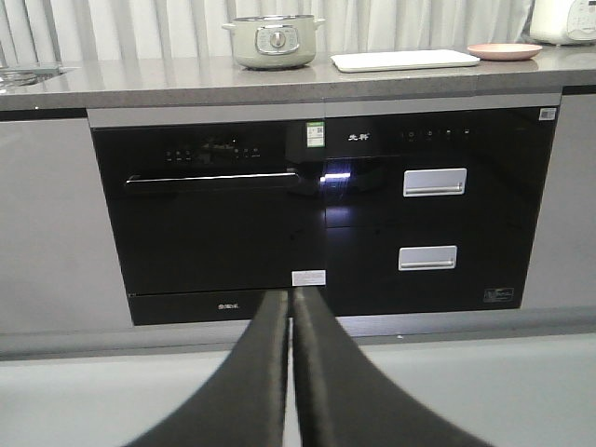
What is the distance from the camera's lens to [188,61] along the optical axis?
60.79 inches

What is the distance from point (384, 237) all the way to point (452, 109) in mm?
389

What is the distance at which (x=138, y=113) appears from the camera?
1133mm

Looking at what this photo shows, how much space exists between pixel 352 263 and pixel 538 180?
54.4 cm

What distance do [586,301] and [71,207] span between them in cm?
152.0

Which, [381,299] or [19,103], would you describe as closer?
[19,103]

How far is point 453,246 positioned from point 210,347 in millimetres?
797

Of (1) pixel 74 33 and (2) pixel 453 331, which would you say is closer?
(2) pixel 453 331

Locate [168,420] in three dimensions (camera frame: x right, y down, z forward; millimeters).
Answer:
(-16, 30, 65)

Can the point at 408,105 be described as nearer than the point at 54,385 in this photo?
Yes

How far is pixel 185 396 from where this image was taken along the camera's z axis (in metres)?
1.29

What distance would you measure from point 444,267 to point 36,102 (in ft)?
3.83

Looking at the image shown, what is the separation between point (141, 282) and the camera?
133.3cm

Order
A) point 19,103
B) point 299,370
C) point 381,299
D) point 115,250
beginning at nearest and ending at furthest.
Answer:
1. point 299,370
2. point 19,103
3. point 115,250
4. point 381,299

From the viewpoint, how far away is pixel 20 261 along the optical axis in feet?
4.24

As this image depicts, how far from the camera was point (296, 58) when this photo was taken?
128.2 cm

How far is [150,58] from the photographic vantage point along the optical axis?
1685 millimetres

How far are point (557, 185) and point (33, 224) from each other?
140.4cm

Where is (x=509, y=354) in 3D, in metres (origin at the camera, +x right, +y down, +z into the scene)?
(0.668, 0.450, 1.386)

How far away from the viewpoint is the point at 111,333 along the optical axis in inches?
55.83

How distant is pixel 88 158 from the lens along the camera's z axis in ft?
3.85

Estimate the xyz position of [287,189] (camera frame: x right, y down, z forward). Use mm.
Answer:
(3, -37, 1228)

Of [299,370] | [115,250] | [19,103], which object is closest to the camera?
[299,370]
